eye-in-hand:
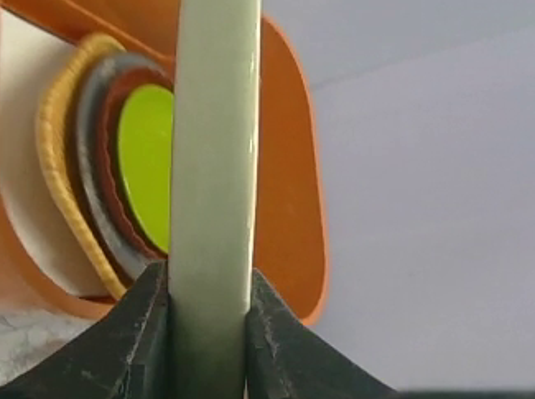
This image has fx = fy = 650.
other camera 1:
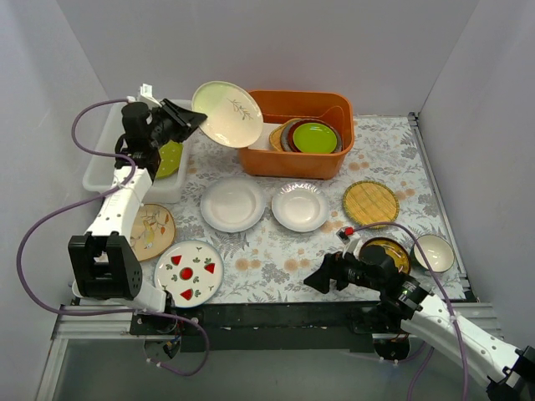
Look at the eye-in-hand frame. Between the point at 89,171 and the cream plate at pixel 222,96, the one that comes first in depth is the cream plate at pixel 222,96.
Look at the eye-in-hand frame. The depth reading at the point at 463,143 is 882 millimeters.
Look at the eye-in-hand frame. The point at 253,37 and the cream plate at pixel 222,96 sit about 12 millimeters from each other.
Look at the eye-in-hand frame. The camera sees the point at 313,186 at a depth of 606 millimeters.
